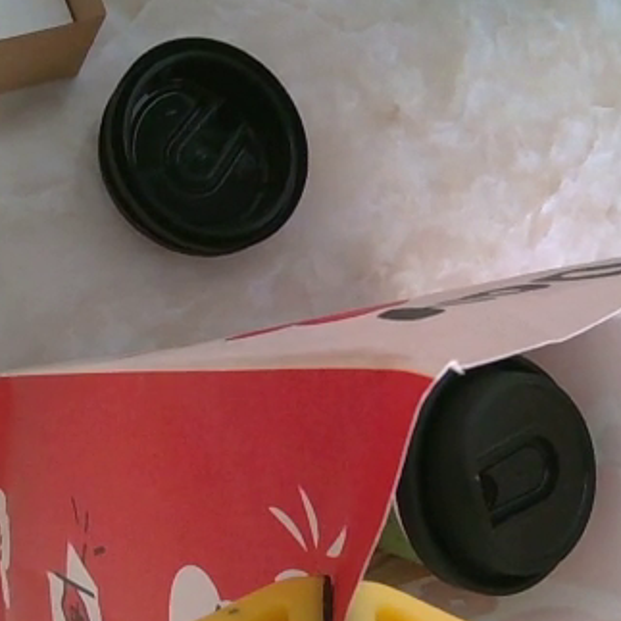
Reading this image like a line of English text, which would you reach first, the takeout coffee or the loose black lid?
the loose black lid
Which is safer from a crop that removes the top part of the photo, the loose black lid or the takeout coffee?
the takeout coffee
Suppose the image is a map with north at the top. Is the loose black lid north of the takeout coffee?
yes
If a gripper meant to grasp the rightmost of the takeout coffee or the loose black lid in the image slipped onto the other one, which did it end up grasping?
the loose black lid
